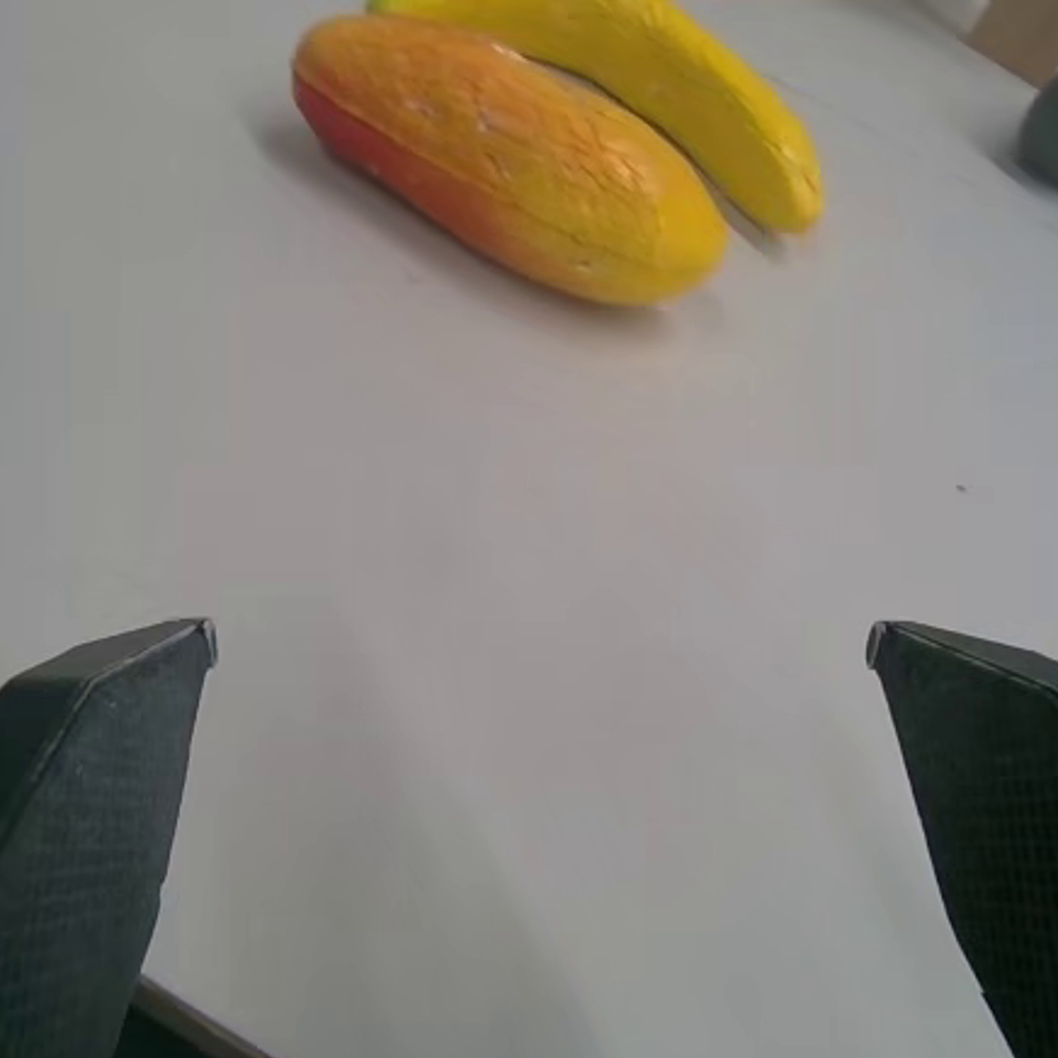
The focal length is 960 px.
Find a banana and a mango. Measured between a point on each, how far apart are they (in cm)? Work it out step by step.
Banana: at (639, 49), depth ≈ 30.1 cm
Mango: at (520, 158), depth ≈ 22.1 cm
Offset in the image plane ≈ 8.2 cm
Depth offset = 30.1 − 22.1 = 8.0 cm
Total distance = √(offset in the image plane² + depth offset²) = √(8.2² + 8.0²) = 11.5 cm
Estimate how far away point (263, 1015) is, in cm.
12.7
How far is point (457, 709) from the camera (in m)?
0.17
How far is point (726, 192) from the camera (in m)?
0.31
